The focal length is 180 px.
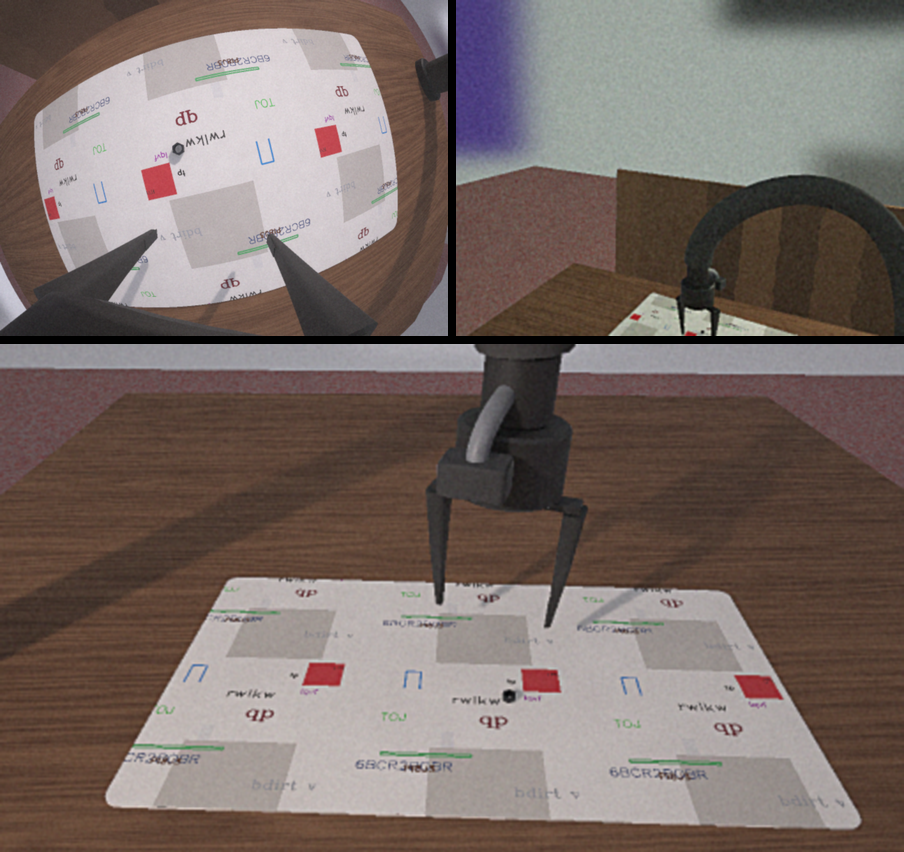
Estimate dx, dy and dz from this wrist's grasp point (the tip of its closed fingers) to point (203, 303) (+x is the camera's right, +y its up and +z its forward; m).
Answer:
(-0.013, -0.097, 0.030)

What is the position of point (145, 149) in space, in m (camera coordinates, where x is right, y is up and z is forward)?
(-0.071, 0.017, 0.151)

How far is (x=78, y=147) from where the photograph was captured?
148mm

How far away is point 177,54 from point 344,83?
0.599 ft

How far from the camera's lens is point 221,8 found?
14.9 centimetres

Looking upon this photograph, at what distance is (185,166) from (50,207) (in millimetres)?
197

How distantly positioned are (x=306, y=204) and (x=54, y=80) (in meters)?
0.348

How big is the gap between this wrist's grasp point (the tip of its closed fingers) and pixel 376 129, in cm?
21.9

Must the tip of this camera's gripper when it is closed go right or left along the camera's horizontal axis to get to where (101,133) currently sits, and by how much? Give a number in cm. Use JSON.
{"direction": "left", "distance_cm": 11.3}

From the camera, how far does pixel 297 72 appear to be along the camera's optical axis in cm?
15.2

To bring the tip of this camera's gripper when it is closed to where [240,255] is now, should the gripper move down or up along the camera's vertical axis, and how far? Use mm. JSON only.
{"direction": "down", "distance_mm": 30}

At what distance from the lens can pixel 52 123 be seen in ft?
0.478

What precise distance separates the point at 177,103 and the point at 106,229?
0.481 feet

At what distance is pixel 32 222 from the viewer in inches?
5.88

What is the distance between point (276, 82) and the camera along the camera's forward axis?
0.152 m

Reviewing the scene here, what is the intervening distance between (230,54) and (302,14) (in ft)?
0.405

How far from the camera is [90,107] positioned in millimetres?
147

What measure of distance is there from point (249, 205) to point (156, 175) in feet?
0.285

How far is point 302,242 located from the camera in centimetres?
15.7

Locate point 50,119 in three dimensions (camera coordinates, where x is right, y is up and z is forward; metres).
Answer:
(-0.221, 0.062, 0.145)

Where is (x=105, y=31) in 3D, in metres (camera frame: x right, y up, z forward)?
(-0.151, 0.176, 0.146)

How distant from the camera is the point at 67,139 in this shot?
147 millimetres
